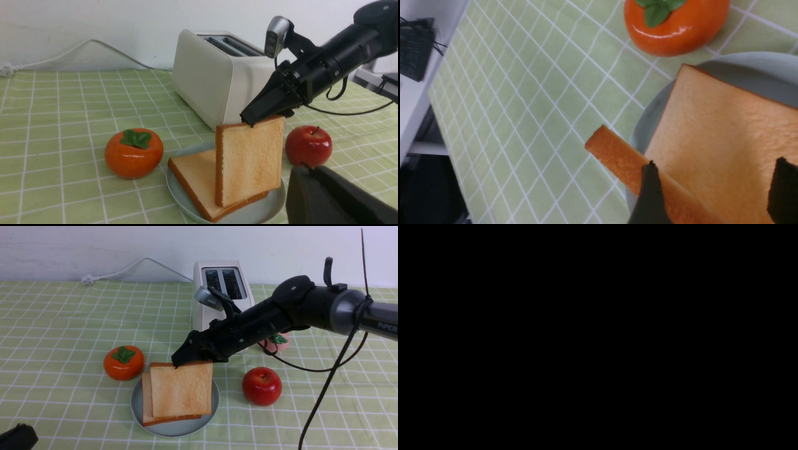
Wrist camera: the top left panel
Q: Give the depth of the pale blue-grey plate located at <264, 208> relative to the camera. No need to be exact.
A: Approximately 42 cm
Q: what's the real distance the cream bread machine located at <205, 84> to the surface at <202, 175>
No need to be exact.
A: Approximately 20 cm
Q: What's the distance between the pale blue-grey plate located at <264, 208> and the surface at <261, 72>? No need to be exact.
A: Approximately 24 cm
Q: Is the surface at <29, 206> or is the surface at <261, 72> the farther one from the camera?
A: The surface at <261, 72>
